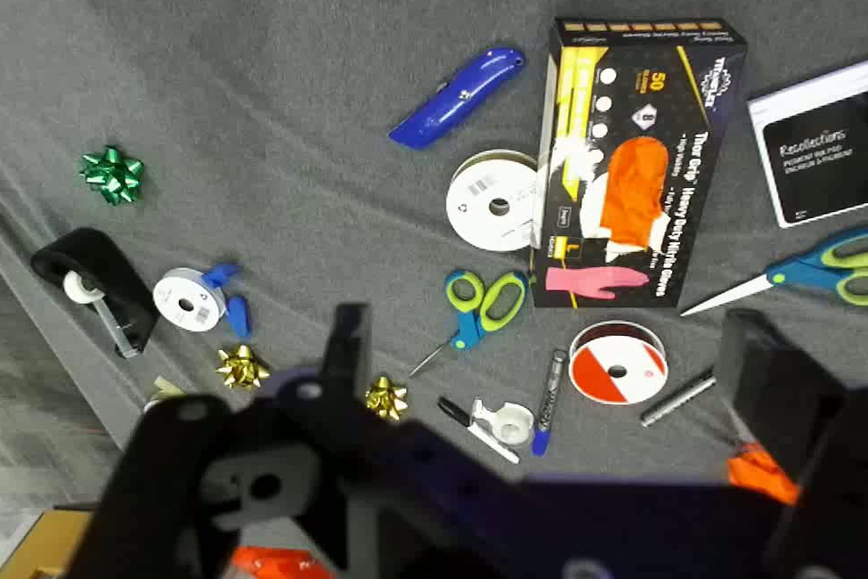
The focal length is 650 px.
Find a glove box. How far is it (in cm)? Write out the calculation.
Position in the image: (633, 160)
Endpoints: (624, 307), (649, 20)
Size in pixels = √((649 - 624)² + (307 - 20)²) = 288 px
True size ≈ 24.8 cm
Depth = focal length · true size / size in pixels = 650 · 24.8 / 288 = 56.0 cm
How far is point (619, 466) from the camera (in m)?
0.827
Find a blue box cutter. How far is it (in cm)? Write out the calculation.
Position in the image: (457, 101)
Endpoints: (403, 145), (515, 48)
Size in pixels = √((515 - 403)² + (145 - 48)²) = 148 px
True size ≈ 13.5 cm
Depth = focal length · true size / size in pixels = 650 · 13.5 / 148 = 59.3 cm
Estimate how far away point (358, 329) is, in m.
0.141
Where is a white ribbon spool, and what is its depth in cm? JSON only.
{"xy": [482, 223], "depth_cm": 63.2}
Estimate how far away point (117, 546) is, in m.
0.080
